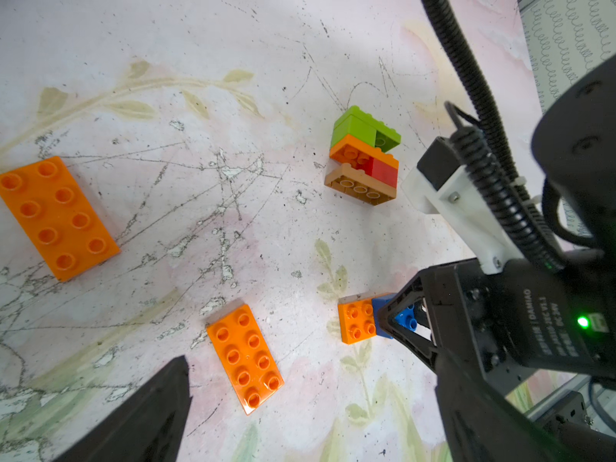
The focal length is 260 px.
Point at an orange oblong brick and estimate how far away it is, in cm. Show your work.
Position in the image: (236, 335)
Endpoints: (226, 315), (265, 399)
Apparent size = √((265 − 226)² + (399 − 315)²) = 93 px
Actual size ≈ 6.3 cm
Depth = focal length × actual size / apparent size = 260 × 6.3 / 93 = 17.6 cm
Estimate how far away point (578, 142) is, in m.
0.081
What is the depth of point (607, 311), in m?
0.106
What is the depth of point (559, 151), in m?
0.084
